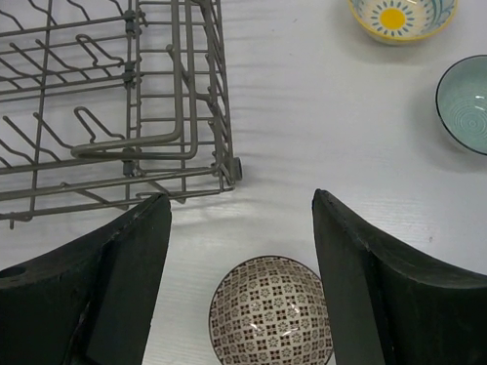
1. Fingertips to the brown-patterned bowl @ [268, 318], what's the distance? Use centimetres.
28.8 centimetres.
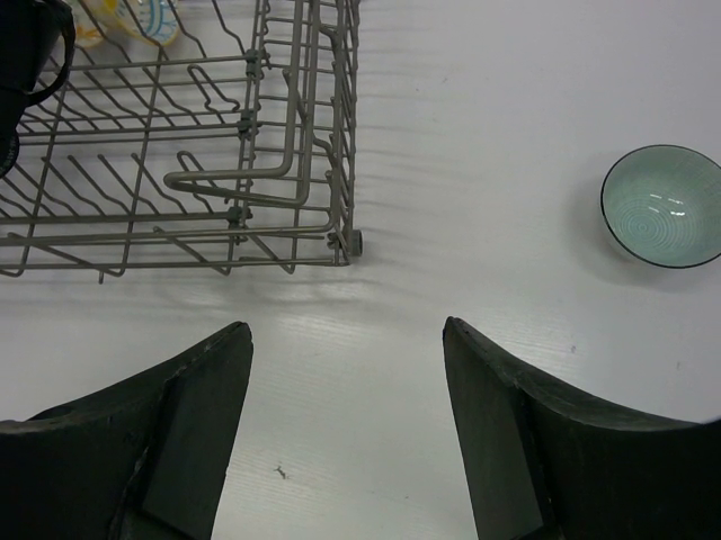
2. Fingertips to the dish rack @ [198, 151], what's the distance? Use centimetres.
38.9 centimetres.
